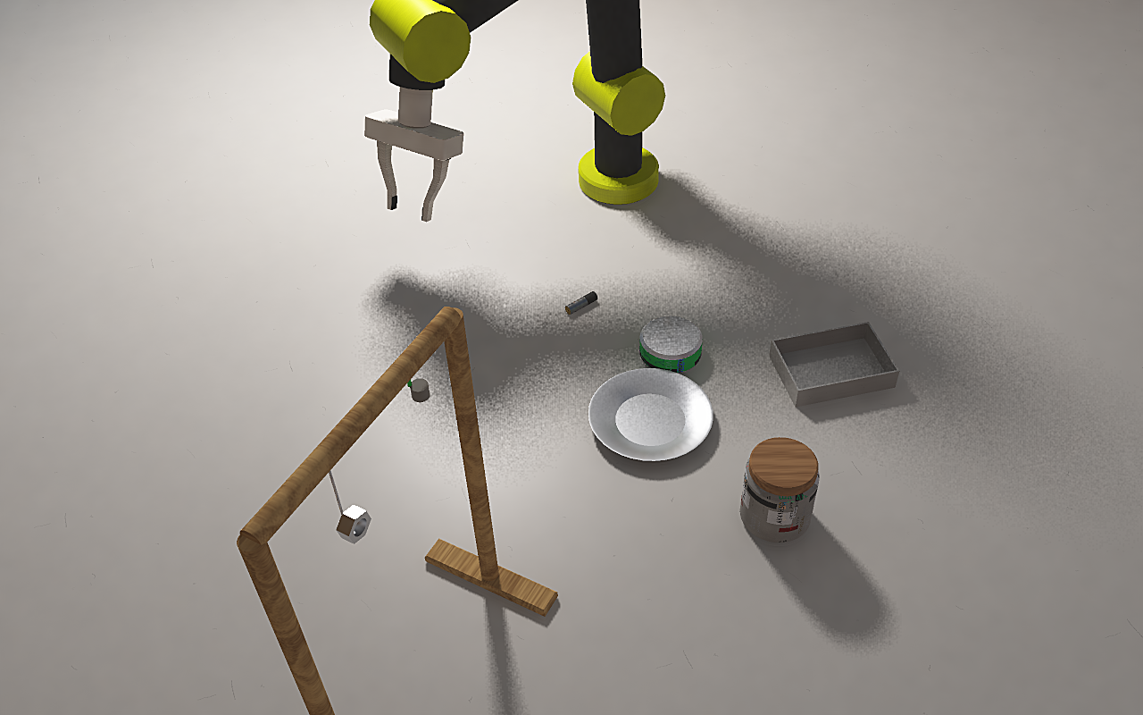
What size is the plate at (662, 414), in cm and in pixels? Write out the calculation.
Physical size: about 16.0 cm
Edges: (588, 414), (713, 414)
Size in the image = 713 - 588 = 125 px
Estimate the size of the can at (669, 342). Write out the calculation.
Physical size: about 8.4 cm
Edges: (639, 337), (701, 349)
Size in the image = sqrt((701 - 639)^2 + (349 - 337)^2) = 63 px
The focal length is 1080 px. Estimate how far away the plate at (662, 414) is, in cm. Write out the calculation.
Distance = focal length * physical size / size in the image = 1080 * 16.0 / 125 = 138.2 cm
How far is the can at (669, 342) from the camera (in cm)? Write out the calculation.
Distance = focal length * physical size / size in the image = 1080 * 8.4 / 63 = 144.0 cm
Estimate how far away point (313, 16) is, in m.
2.210
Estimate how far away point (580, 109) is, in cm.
193.2
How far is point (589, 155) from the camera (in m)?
1.768
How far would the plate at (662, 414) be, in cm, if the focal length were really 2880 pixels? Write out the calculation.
Distance = focal length * physical size / size in the image = 2880 * 16.0 / 125 = 368.6 cm
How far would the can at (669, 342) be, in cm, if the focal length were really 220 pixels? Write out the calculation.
Distance = focal length * physical size / size in the image = 220 * 8.4 / 63 = 29.3 cm
